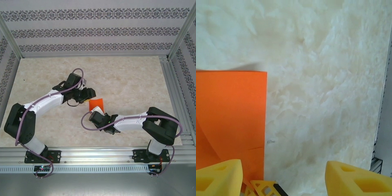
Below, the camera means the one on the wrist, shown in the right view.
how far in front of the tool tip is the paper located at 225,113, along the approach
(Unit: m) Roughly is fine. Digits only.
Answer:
0.10
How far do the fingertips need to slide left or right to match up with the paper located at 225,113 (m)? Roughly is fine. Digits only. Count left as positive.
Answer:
+0.07
